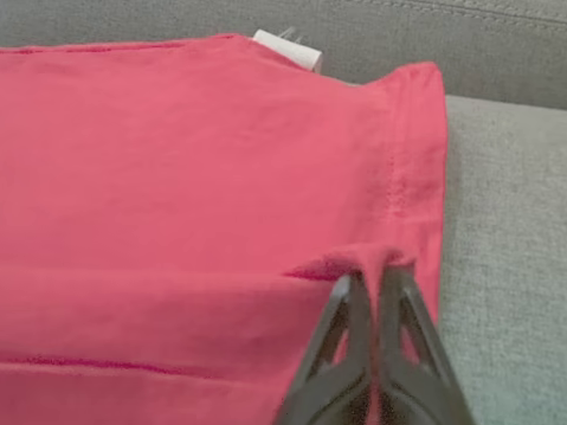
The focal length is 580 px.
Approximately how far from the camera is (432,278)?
146 millimetres

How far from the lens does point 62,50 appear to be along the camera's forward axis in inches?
9.71

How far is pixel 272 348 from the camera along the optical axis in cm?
12.5

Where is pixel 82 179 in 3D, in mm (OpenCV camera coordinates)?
(-59, -10, 183)

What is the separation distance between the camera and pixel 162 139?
7.71 inches

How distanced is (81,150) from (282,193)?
0.07 meters

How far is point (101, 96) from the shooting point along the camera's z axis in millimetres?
219

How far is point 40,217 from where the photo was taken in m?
0.17

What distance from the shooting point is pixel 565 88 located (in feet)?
1.19

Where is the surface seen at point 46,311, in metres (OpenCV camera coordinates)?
(-0.052, 0.022, 0.137)

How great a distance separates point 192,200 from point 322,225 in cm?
3.9

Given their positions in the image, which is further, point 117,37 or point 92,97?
point 117,37

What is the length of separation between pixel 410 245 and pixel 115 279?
73 millimetres

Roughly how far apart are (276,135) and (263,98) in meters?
0.02

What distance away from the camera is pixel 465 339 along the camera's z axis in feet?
0.46

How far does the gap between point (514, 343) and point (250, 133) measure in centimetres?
10.4

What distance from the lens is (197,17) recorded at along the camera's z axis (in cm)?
41.2

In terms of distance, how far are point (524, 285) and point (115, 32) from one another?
0.36m

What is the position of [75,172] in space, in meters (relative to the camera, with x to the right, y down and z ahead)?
(-0.061, -0.012, 0.186)
